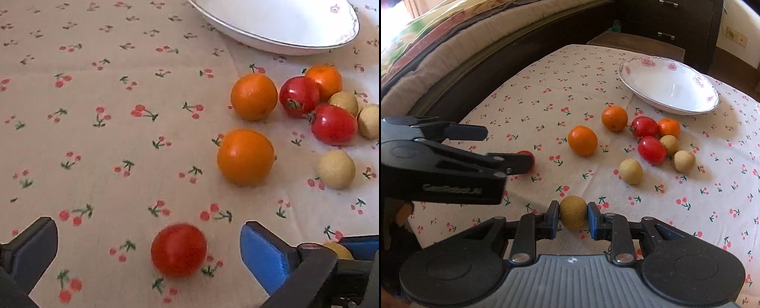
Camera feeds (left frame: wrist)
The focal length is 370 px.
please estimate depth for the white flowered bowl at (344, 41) Close to 30 cm.
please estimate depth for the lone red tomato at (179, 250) Close to 18 cm.
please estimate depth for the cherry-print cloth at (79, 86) Close to 26 cm.
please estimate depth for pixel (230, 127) Close to 26 cm.
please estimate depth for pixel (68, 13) Close to 33 cm.
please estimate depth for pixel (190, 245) Close to 18 cm.
